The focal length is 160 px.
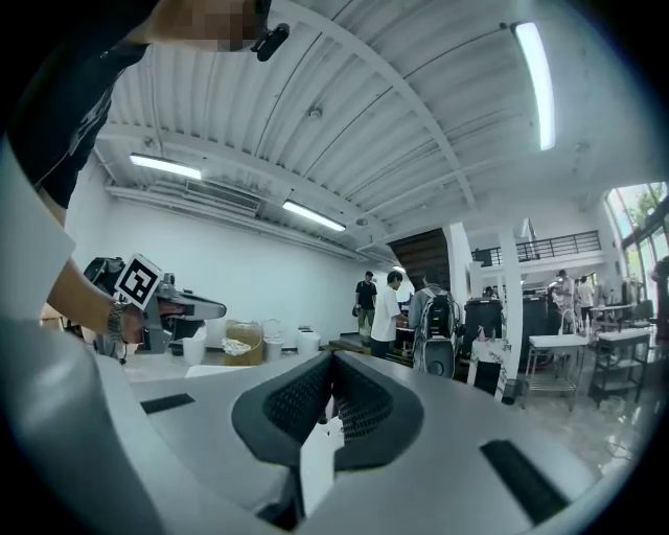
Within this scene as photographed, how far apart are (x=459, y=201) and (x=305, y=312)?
12.565 ft

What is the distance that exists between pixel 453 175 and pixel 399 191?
869 mm

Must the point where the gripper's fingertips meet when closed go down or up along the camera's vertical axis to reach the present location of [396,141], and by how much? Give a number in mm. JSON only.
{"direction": "up", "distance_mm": 1457}

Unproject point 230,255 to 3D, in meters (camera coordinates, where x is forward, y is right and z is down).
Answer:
(2.788, -2.141, -0.264)

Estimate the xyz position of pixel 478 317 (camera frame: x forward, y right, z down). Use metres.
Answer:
(1.803, 2.097, 0.722)

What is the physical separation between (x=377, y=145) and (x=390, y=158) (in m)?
0.244

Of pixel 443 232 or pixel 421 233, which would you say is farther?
pixel 421 233

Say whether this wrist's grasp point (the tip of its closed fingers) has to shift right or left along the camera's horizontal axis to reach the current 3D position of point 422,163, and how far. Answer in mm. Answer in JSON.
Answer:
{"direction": "right", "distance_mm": 1084}

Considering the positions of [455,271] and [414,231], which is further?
[414,231]

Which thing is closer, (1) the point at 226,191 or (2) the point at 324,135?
(2) the point at 324,135

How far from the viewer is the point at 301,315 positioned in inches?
138.98

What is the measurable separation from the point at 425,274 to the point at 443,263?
1854 millimetres

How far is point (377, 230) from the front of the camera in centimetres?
309.1

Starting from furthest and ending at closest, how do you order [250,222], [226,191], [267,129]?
[250,222]
[226,191]
[267,129]

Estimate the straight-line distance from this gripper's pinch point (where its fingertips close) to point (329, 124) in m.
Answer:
1.934

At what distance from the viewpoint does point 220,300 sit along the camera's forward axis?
2.564 metres

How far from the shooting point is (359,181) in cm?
209.4

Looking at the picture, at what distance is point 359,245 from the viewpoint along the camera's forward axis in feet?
13.430

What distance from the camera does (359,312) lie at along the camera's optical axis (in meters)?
3.989

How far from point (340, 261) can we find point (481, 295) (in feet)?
11.782

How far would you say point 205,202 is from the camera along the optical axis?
214.1 centimetres

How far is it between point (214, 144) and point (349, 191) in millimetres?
2004

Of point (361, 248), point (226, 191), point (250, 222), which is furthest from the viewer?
point (361, 248)

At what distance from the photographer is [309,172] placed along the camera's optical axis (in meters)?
1.987

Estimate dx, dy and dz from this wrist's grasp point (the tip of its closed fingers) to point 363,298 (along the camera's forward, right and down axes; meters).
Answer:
(3.887, 0.688, 0.722)

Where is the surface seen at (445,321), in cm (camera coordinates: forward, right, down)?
(132.4, 107.5, 52.2)

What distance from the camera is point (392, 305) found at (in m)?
1.816
